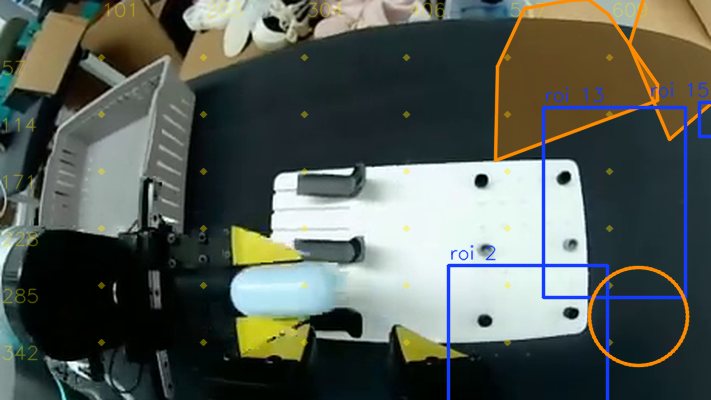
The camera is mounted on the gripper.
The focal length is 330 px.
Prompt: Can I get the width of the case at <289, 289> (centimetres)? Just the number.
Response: 2.2

